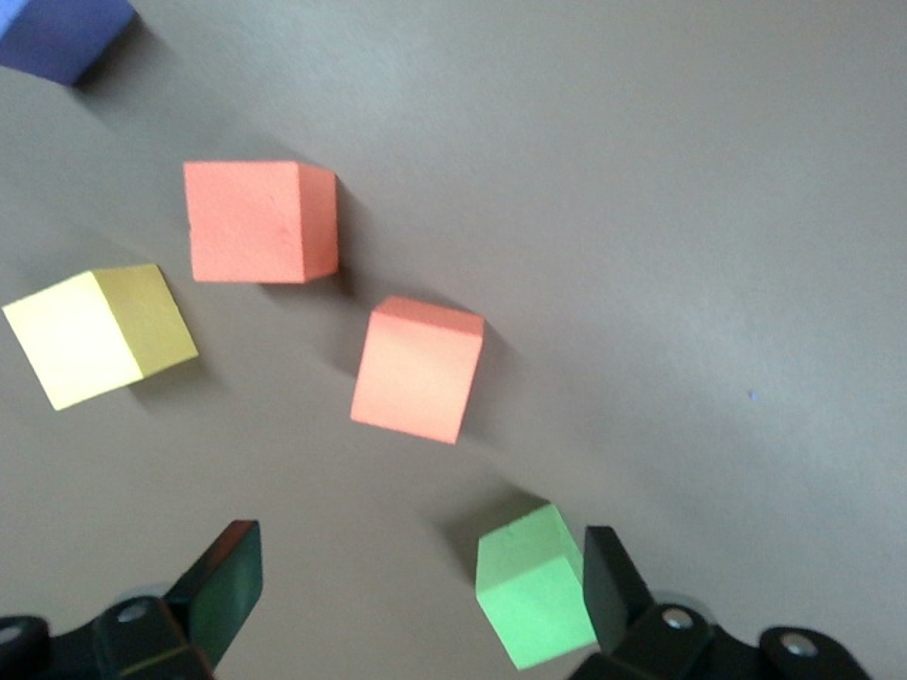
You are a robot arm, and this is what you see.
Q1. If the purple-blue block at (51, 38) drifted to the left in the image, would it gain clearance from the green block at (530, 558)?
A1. yes

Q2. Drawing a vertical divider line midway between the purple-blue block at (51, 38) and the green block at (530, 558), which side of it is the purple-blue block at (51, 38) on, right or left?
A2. left

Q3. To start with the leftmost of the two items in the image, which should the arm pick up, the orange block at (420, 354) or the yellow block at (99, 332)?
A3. the yellow block

